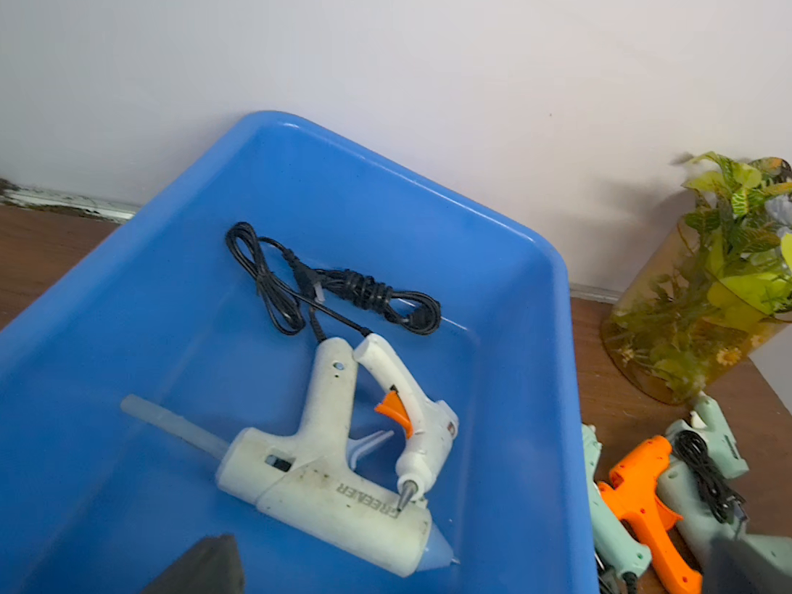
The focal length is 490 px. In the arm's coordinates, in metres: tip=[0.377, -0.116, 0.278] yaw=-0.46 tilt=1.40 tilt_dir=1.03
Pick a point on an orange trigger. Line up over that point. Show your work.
Orange trigger: pixel (391, 407)
Going straight down, the gripper lands: below the image
Offset right in the image ≈ 0.040 m
Offset up in the image ≈ 0.191 m
Image right, in the arm's axes = (cos(yaw), sin(yaw)) = (cos(-0.46), sin(-0.46)) = (0.896, -0.444)
Image up, in the arm's axes = (-sin(yaw), cos(yaw)) = (0.444, 0.896)
Move = offset right × image right + offset up × image up = 0.040 × (0.896, -0.444) + 0.191 × (0.444, 0.896) = (0.121, 0.153) m
Target = tip + move = (0.377, -0.116) + (0.121, 0.153) = (0.498, 0.037) m
Length of the move = √(0.121² + 0.153²) = 0.195 m
Lined up before moving (within 0.02 m)? 0.195 ≥ 0.02, so no
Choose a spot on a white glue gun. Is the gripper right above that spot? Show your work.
White glue gun: pixel (294, 474)
Going straight down, the gripper lands: below the image
Offset right in the image ≈ -0.016 m
Offset up in the image ≈ 0.126 m
Image right, in the arm's axes = (cos(yaw), sin(yaw)) = (cos(-0.46), sin(-0.46)) = (0.896, -0.444)
Image up, in the arm's axes = (-sin(yaw), cos(yaw)) = (0.444, 0.896)
Move = offset right × image right + offset up × image up = -0.016 × (0.896, -0.444) + 0.126 × (0.444, 0.896) = (0.042, 0.120) m
Target = tip + move = (0.377, -0.116) + (0.042, 0.120) = (0.419, 0.004) m
Length of the move = √(0.042² + 0.120²) = 0.127 m
Lined up (within 0.02 m)? 0.127 ≥ 0.02, so no
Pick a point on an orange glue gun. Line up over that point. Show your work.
Orange glue gun: pixel (628, 495)
Going straight down, the gripper lands: below the image
Offset right in the image ≈ 0.273 m
Offset up in the image ≈ 0.189 m
Image right, in the arm's axes = (cos(yaw), sin(yaw)) = (cos(-0.46), sin(-0.46)) = (0.896, -0.444)
Image up, in the arm's axes = (-sin(yaw), cos(yaw)) = (0.444, 0.896)
Move = offset right × image right + offset up × image up = 0.273 × (0.896, -0.444) + 0.189 × (0.444, 0.896) = (0.329, 0.048) m
Target = tip + move = (0.377, -0.116) + (0.329, 0.048) = (0.706, -0.068) m
Length of the move = √(0.329² + 0.048²) = 0.332 m
Lined up before moving (within 0.02 m)? 0.332 ≥ 0.02, so no
